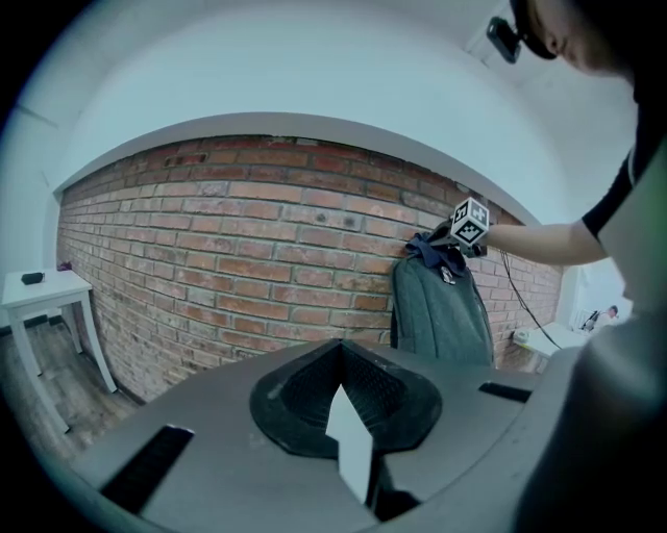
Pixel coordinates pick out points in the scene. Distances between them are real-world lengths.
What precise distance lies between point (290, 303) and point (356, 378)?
1.263 feet

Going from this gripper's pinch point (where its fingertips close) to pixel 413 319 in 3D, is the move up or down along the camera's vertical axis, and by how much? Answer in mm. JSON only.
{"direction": "down", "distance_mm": 59}

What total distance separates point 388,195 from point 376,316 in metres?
0.389

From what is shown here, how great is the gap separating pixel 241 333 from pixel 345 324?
0.331 meters

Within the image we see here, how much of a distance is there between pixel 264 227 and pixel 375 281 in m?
0.367

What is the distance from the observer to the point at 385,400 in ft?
0.208

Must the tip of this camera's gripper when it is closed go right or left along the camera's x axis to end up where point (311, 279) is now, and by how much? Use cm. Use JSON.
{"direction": "left", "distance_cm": 7.6}

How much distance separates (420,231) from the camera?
47.7cm

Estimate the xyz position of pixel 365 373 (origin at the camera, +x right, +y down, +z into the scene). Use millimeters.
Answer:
(17, 63, 79)

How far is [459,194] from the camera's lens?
1.599 feet

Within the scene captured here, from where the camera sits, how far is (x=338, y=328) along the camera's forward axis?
0.461m

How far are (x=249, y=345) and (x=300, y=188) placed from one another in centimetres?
51.1

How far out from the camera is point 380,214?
45.8 cm

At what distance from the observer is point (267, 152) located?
406mm

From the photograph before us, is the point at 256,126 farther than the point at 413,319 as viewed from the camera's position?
Yes

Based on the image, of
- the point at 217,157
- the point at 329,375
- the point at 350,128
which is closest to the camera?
the point at 329,375

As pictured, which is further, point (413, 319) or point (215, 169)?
point (215, 169)

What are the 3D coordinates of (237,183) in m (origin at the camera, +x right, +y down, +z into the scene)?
(-0.300, -0.249, 0.403)

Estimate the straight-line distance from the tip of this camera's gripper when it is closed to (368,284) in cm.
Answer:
36.7

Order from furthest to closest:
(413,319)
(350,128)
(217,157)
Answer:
(217,157) > (350,128) > (413,319)

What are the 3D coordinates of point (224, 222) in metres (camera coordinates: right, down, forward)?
(-0.332, -0.128, 0.406)

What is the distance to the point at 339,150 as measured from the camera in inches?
16.89

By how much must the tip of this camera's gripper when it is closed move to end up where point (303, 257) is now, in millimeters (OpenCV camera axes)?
(-96, -73, 329)

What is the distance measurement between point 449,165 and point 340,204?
0.365 metres

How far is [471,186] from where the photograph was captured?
43.0 centimetres

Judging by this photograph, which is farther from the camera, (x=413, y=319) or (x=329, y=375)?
(x=413, y=319)

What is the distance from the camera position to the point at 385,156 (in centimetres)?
44.5
